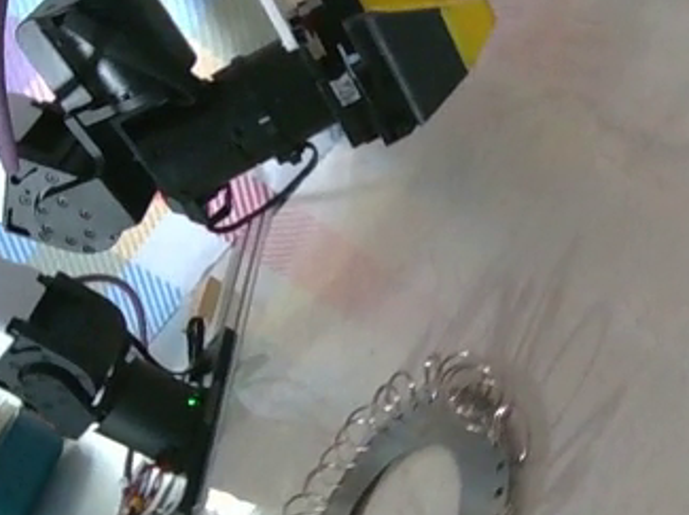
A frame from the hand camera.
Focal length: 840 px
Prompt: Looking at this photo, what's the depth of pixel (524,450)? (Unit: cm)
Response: Looks like 29.8 cm.

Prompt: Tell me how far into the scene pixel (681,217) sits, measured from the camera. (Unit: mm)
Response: Looks like 295 mm.

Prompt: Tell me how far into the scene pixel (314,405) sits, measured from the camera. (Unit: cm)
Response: Roughly 49.4 cm from the viewpoint.

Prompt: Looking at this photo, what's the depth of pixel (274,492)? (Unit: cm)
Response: Pixel (274,492) sits about 47.1 cm away.

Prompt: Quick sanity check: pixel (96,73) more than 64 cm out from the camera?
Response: No.

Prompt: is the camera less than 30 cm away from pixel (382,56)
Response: No.

